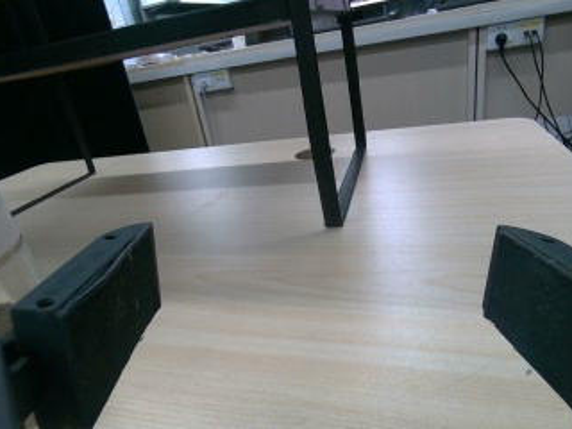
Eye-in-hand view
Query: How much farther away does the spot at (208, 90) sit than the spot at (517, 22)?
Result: About 1.1 ft.
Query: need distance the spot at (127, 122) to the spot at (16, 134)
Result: About 1.2 ft.
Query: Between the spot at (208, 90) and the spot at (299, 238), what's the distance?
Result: About 5.0 ft.
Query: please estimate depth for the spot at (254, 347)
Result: About 0.7 ft.
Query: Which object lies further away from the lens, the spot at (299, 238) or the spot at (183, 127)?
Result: The spot at (183, 127).
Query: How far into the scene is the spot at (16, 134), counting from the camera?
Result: About 4.2 ft.
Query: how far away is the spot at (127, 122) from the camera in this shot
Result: About 4.4 ft.
